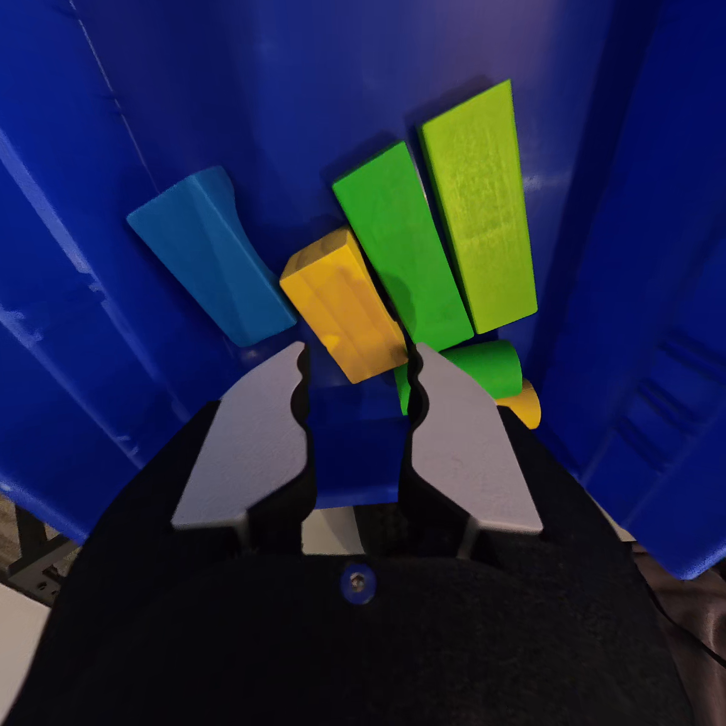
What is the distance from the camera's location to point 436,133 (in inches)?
4.18

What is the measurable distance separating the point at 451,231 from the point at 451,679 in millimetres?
129

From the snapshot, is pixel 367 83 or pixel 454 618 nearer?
pixel 454 618

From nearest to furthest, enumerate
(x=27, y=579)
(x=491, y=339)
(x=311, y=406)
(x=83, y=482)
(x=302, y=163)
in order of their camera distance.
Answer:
(x=83, y=482), (x=302, y=163), (x=491, y=339), (x=311, y=406), (x=27, y=579)

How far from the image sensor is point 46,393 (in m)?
0.083

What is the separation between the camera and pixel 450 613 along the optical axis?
4.6 centimetres

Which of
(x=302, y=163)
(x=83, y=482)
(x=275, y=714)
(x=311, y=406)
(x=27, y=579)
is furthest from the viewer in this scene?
(x=27, y=579)

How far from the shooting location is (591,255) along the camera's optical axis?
0.143 metres

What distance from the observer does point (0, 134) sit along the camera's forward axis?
0.076 m

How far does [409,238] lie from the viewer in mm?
126

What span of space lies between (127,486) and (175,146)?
0.121 metres

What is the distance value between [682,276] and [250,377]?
0.498 feet

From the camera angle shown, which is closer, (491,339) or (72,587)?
(72,587)

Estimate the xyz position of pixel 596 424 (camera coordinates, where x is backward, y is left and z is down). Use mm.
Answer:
(-158, -118, 31)

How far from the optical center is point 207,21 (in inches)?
3.92

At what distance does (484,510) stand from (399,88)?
13.7cm

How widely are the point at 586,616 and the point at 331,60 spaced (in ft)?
0.528

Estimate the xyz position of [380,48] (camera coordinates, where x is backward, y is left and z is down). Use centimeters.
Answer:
(-10.5, -0.6, -10.6)

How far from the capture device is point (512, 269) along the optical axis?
5.34 inches

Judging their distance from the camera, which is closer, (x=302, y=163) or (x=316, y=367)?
(x=302, y=163)

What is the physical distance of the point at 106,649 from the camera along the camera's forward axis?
0.042 meters

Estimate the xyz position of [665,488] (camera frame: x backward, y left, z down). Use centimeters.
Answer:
(-12.7, -12.3, 5.1)

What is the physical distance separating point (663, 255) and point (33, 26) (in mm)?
207
